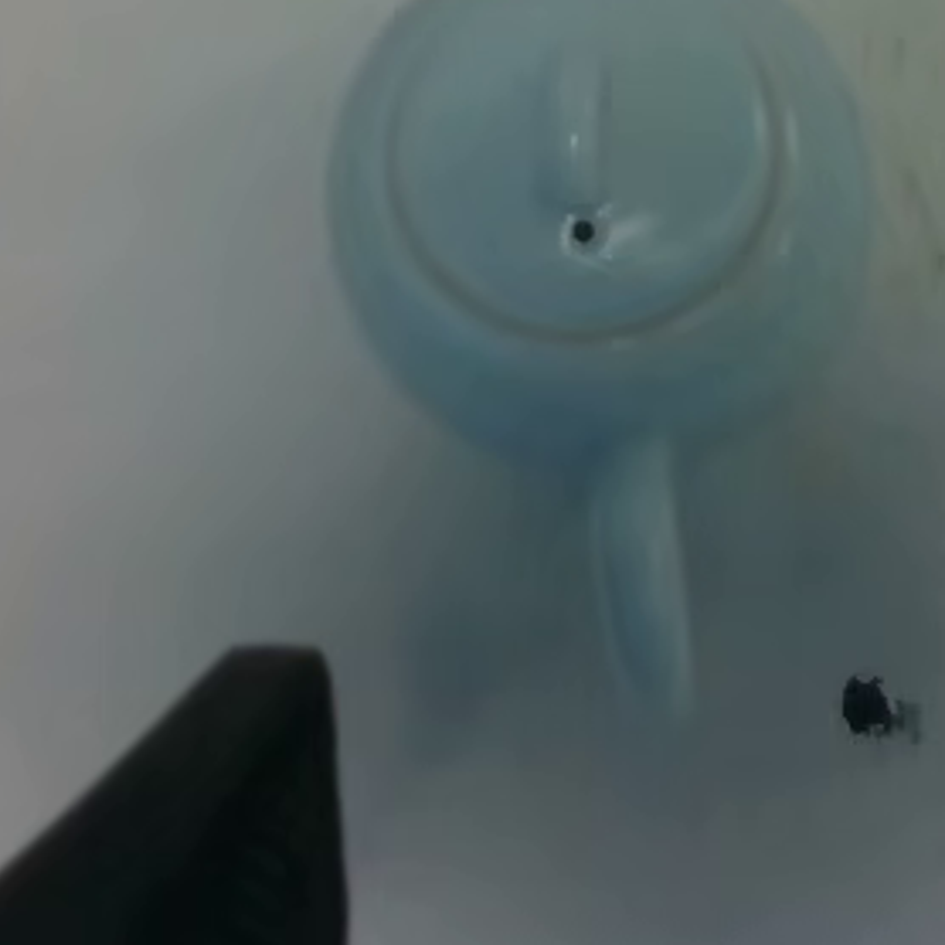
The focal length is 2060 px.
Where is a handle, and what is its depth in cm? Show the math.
Position in the image: (644, 593)
Edges: (600, 584), (685, 575)
Apparent size = √((685 − 600)² + (584 − 575)²) = 85 px
Real size ≈ 1.2 cm
Distance = focal length × real size ÷ apparent size = 2060 × 1.2 ÷ 85 = 29.1 cm
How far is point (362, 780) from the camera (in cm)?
29.8
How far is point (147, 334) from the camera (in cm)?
31.5
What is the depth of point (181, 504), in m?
0.31
